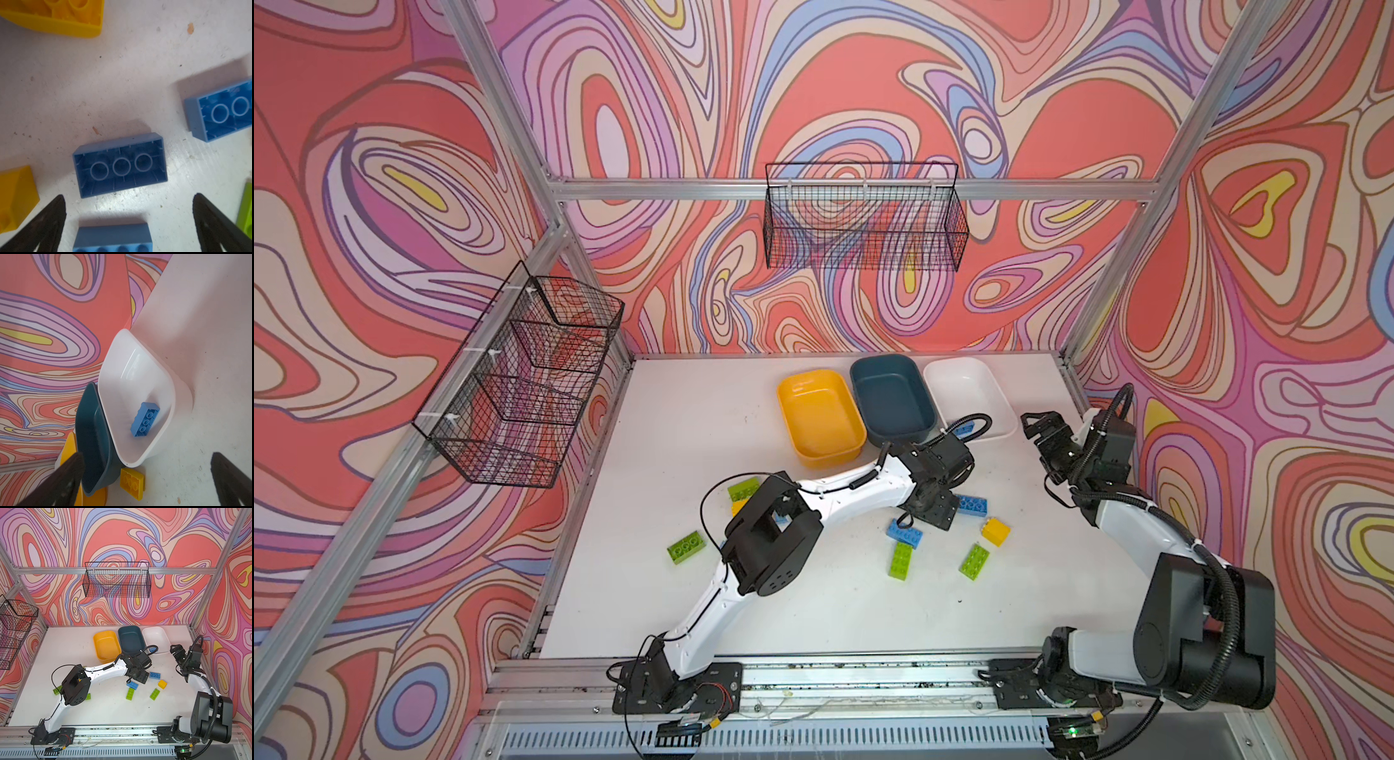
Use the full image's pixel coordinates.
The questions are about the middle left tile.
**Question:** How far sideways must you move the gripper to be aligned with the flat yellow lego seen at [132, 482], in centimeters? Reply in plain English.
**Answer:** Centering the tool tip on the flat yellow lego seen at [132, 482] calls for a sideways translation of 2.3 centimeters to the left.

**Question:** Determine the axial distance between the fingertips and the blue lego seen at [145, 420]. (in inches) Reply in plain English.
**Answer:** The remaining forward travel before the fingers are even with the blue lego seen at [145, 420] is 5.6 inches.

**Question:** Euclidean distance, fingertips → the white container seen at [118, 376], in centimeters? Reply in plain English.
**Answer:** The gap between the jaw tips and the white container seen at [118, 376] is about 30.9 centimeters.

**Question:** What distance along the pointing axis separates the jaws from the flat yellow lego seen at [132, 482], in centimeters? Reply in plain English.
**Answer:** The gripper's remaining advance to be level with the flat yellow lego seen at [132, 482] is 9.7 centimeters.

